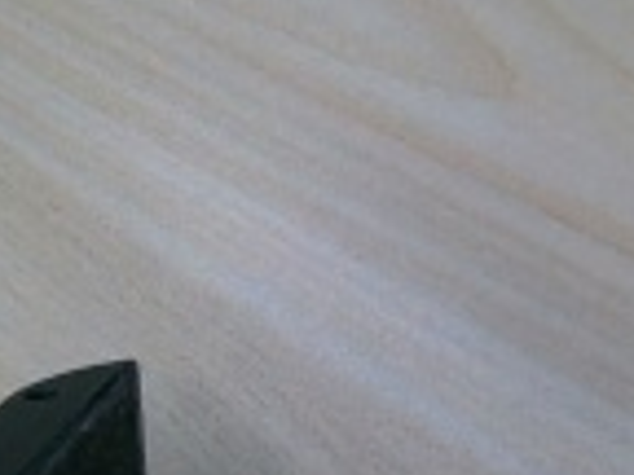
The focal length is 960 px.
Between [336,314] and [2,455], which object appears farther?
[336,314]

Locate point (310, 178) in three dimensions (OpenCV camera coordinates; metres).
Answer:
(0.000, -0.008, 0.130)

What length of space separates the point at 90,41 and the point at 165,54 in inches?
0.46

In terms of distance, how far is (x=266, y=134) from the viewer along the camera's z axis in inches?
5.32

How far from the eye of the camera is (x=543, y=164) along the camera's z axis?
0.419ft

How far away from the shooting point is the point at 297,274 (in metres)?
0.121

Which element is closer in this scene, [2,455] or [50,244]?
[2,455]

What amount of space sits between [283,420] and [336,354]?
0.010 meters

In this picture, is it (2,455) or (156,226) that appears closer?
(2,455)

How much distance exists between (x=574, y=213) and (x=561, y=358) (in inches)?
0.85

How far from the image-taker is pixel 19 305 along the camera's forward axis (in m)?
0.122

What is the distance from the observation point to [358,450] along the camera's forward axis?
106mm

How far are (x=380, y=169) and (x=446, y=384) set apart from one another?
3.3 cm

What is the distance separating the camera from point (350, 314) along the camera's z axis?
11.7 cm

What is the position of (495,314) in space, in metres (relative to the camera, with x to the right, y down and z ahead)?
(0.022, 0.009, 0.115)

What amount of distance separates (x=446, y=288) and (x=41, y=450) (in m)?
0.061

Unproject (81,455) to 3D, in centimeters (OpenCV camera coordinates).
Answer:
(-1.7, 1.6, 7.3)

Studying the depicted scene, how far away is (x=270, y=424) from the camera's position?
4.29 inches

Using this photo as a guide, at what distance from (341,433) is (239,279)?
25mm

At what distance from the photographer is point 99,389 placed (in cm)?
8.0

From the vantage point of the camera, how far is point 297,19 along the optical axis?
14.8 cm
